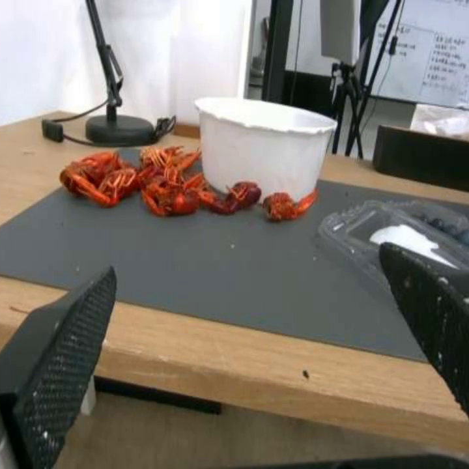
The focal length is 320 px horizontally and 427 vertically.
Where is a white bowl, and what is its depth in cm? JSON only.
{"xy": [266, 144], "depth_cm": 41.3}
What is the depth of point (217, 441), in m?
1.046
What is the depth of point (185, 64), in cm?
73.6
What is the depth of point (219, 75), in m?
0.733
